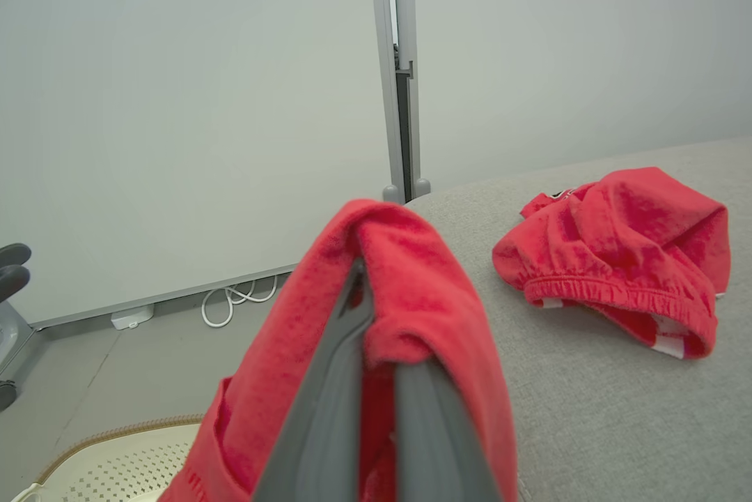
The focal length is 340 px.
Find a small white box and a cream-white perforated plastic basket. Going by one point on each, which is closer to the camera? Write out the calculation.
Small white box: pixel (128, 318), depth ≈ 85.6 cm
Cream-white perforated plastic basket: pixel (119, 468), depth ≈ 47.9 cm
Compare the depths: 47.9 < 85.6
Closer: cream-white perforated plastic basket
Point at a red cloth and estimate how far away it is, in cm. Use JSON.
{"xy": [617, 248], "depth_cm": 22.7}
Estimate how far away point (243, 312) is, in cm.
86.5
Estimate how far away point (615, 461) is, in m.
0.197
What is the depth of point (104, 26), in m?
0.543
